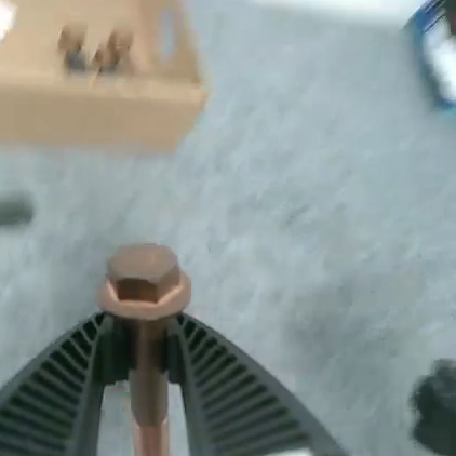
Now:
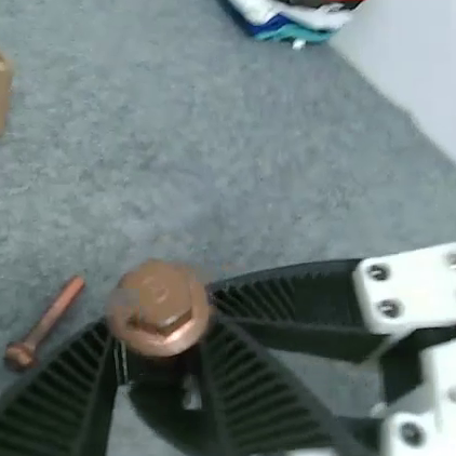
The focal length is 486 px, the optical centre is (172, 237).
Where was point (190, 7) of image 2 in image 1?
[386, 61]
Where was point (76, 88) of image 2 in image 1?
[251, 119]
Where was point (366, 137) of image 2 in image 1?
out of view
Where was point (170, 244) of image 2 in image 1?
[288, 306]
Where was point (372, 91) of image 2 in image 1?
out of view
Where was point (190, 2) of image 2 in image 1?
[388, 56]
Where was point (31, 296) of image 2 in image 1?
hidden
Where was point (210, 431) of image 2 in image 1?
on the gripper
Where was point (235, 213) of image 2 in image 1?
[361, 295]
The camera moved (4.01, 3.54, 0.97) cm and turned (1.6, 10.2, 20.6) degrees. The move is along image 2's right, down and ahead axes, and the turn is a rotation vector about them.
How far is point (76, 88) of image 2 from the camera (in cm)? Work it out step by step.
Same point in image 1: (251, 119)
Lens distortion: small
With the camera's turn undone = (251, 119) rotated by (-1.6, -10.2, -20.6) degrees = (122, 129)
Shift in x = 122 - 76 = 46 px
Pixels from centre = 122 - 172 = -50 px
Depth = (focal length * move right - pixels from centre * move ahead) / shift = (486 * 4.01 - (-50) * 0.97) / 46 = (1948.86 - (-48.5)) / 46 = 1997.36 / 46 = 43.4 cm
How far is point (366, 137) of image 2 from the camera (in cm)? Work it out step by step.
Same point in image 1: out of view, so can't triangulate
Depth by eye: about 58.2 cm
